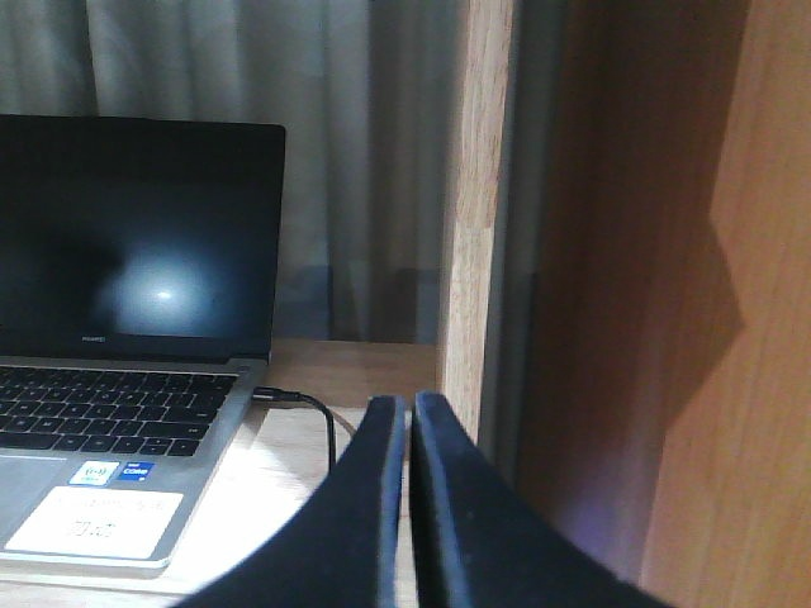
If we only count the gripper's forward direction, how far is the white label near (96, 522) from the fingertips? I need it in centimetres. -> 18.6 centimetres
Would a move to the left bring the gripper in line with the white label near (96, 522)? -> Yes
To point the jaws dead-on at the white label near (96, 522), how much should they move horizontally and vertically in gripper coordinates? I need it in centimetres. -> Left by 17.3 centimetres and down by 18.4 centimetres
